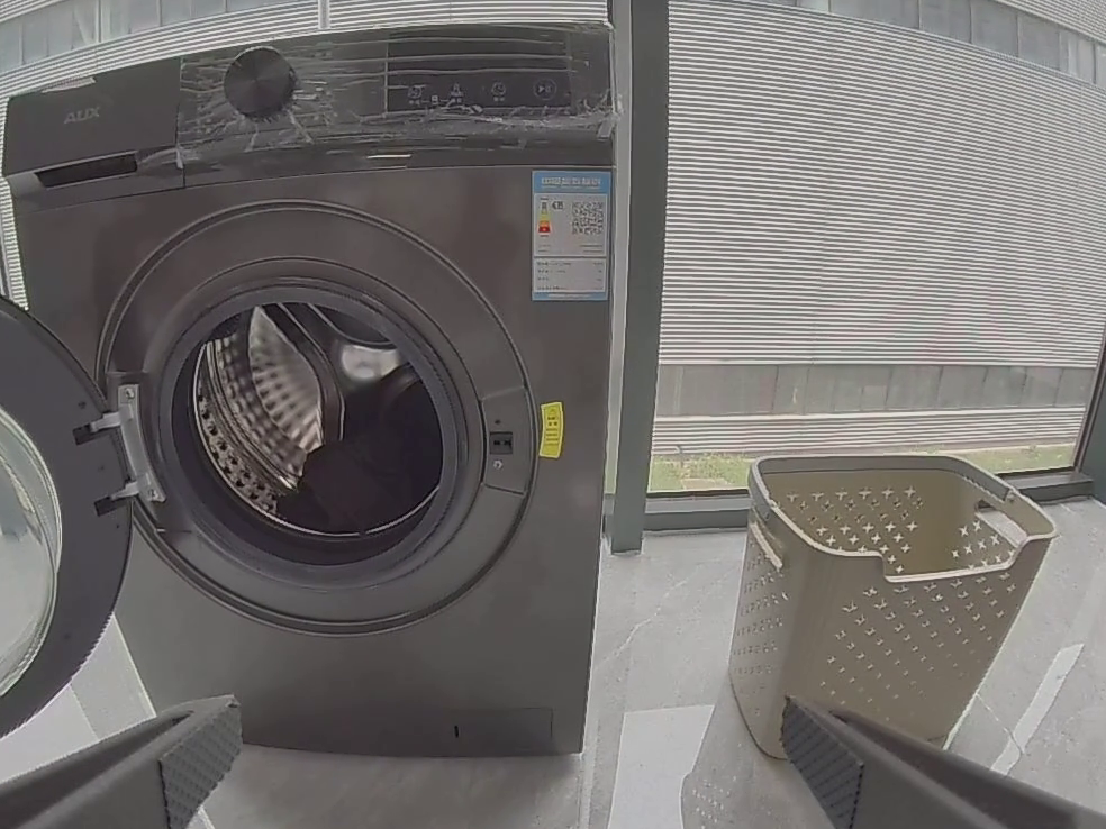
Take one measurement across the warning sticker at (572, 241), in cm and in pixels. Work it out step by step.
Physical size ≈ 10.9 cm
Edges: (572, 171), (572, 299)
Size in pixels = 299 - 171 = 128 px
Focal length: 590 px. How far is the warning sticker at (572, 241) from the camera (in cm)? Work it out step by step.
Depth = focal length · physical size / size in pixels = 590 · 10.9 / 128 = 50.2 cm
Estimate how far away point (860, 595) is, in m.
0.567
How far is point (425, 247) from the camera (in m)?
0.487
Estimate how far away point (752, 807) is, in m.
0.618
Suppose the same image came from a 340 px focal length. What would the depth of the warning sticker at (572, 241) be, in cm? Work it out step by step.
Depth = focal length · physical size / size in pixels = 340 · 10.9 / 128 = 29.0 cm
